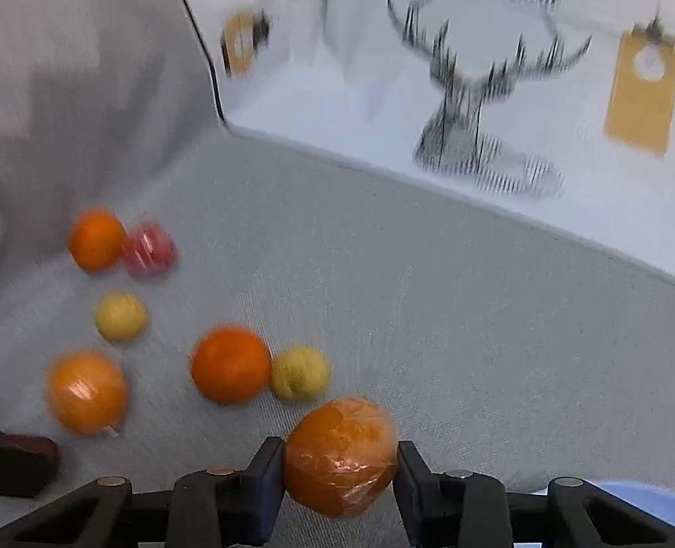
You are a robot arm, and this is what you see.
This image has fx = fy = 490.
What's the distance between the point at <319, 220> and the point at <505, 449>, in cm?
Answer:
Roughly 18.8cm.
How far apart are the point at <367, 427> and the point at <249, 304> in real space, point to point, in cm?
Answer:
My estimate is 14.8cm.
Which object, the point at <249, 304> or the point at <367, 427>, has more distance to the camera?
Answer:
I'd go with the point at <249, 304>.
